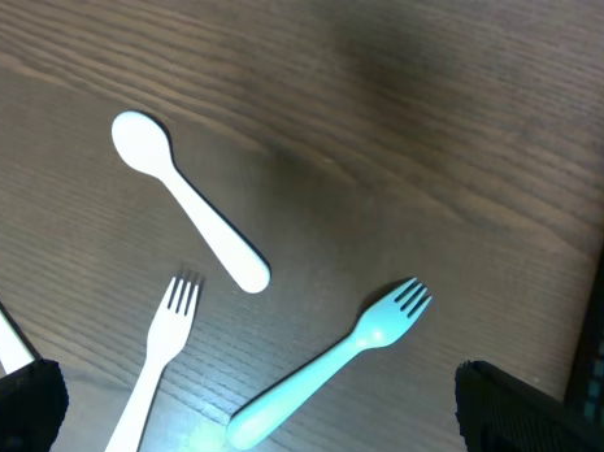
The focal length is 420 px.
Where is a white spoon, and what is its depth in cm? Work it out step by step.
Pixel: (140, 140)
Endpoints: (117, 116), (268, 281)
Span in pixels = sqrt((268 - 117)^2 + (281 - 116)^2) = 224 px
Actual span: about 15.8 cm
Depth = focal length * actual span / span in pixels = 420 * 15.8 / 224 = 29.6 cm
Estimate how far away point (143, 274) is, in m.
0.29
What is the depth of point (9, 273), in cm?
29.5
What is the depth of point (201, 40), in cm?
30.7
